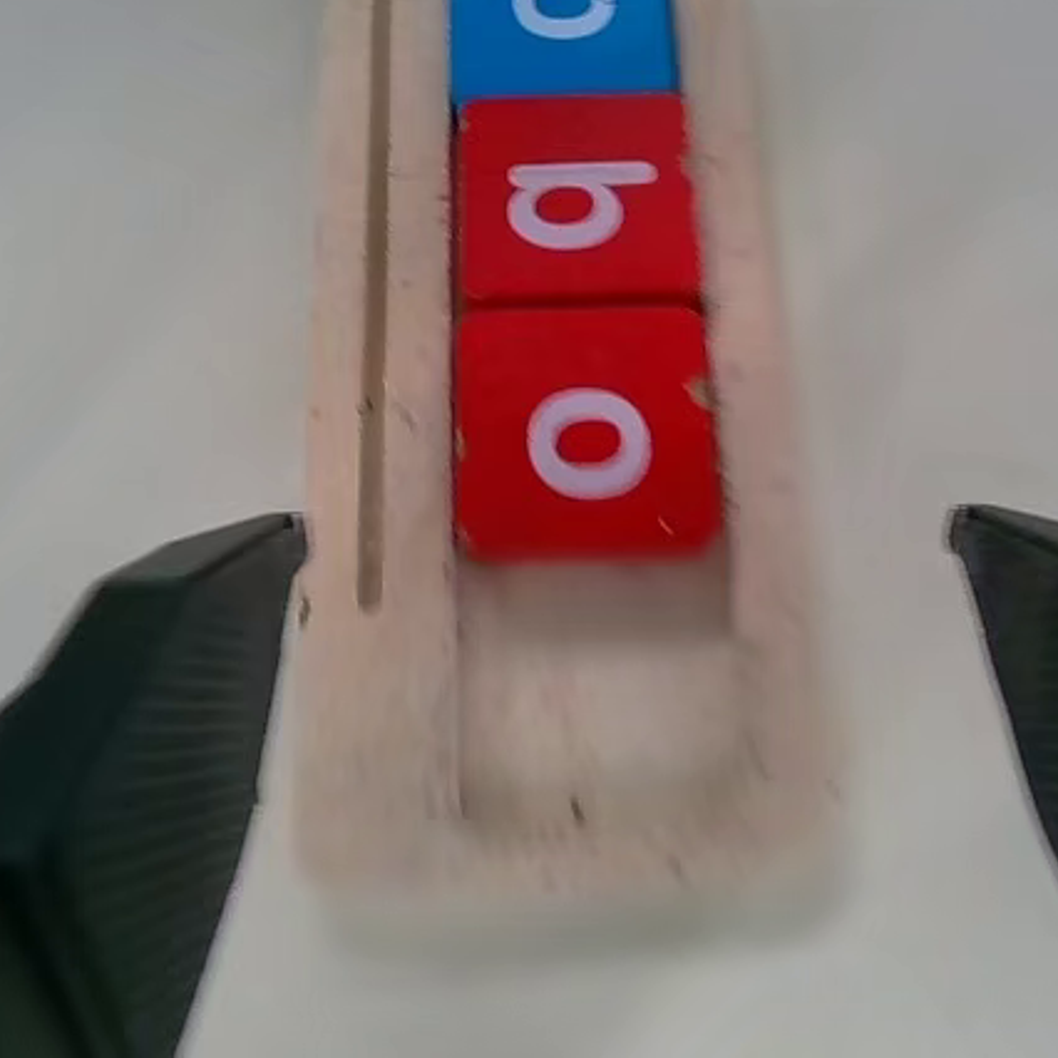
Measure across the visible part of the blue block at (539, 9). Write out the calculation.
Physical size ~ 3.1 cm
Endpoints: (450, 14), (668, 2)
Size in pixels = sqrt((668 - 450)**2 + (14 - 2)**2) = 218 px
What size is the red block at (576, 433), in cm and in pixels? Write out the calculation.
Physical size ~ 3.0 cm
Endpoints: (459, 436), (715, 431)
Size in pixels = sqrt((715 - 459)**2 + (436 - 431)**2) = 256 px
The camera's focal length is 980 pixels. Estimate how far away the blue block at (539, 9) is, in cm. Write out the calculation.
Depth = focal length * physical size / size in pixels = 980 * 3.1 / 218 = 13.9 cm
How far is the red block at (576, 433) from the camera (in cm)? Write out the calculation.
Depth = focal length * physical size / size in pixels = 980 * 3.0 / 256 = 11.5 cm
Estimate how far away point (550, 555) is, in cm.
11.3
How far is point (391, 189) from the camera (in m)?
0.135
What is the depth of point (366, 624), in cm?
11.5
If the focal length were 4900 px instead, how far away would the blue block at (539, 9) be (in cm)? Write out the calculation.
Depth = focal length * physical size / size in pixels = 4900 * 3.1 / 218 = 69.7 cm
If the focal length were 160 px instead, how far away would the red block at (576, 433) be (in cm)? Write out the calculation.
Depth = focal length * physical size / size in pixels = 160 * 3.0 / 256 = 1.9 cm
